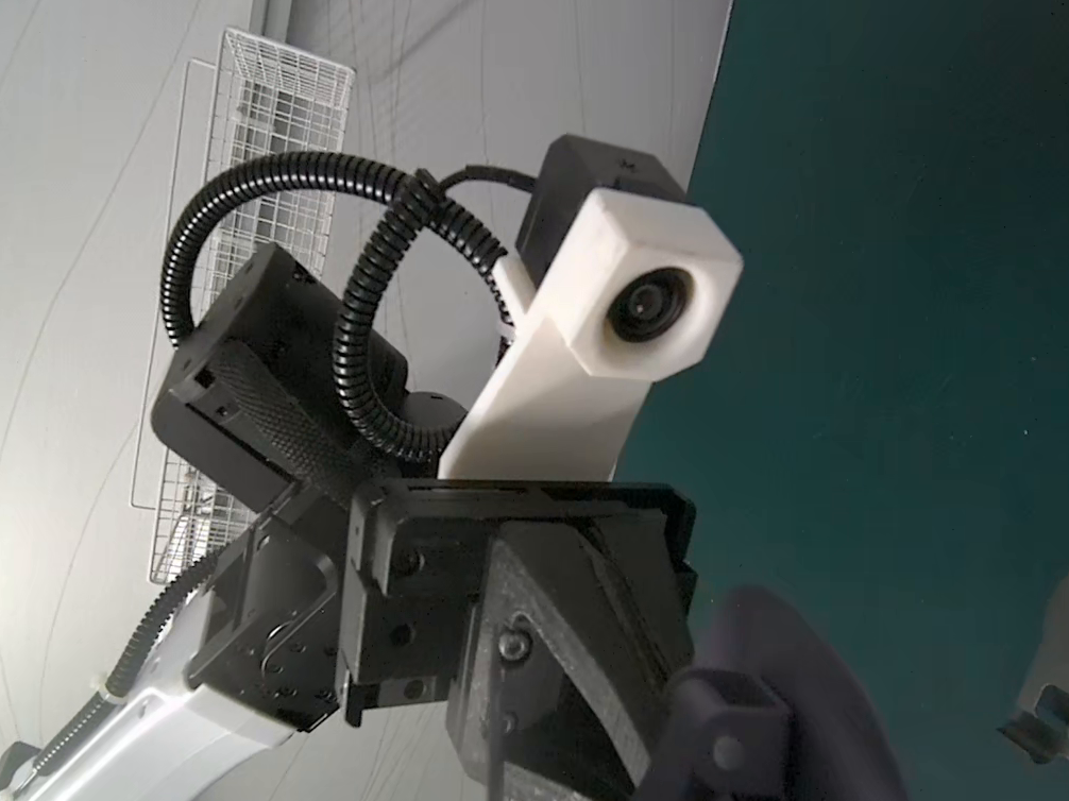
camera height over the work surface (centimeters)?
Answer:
Approx. 34.3 cm.
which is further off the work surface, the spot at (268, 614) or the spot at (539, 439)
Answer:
The spot at (268, 614).
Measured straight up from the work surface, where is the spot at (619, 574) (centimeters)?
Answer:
Approx. 26.5 cm.
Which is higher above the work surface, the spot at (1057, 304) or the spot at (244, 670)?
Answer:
The spot at (244, 670).
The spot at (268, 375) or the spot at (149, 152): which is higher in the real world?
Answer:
The spot at (149, 152).
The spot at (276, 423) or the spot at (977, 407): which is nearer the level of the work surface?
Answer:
The spot at (977, 407).
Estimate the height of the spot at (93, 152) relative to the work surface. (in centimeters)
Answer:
Approx. 50.2 cm.
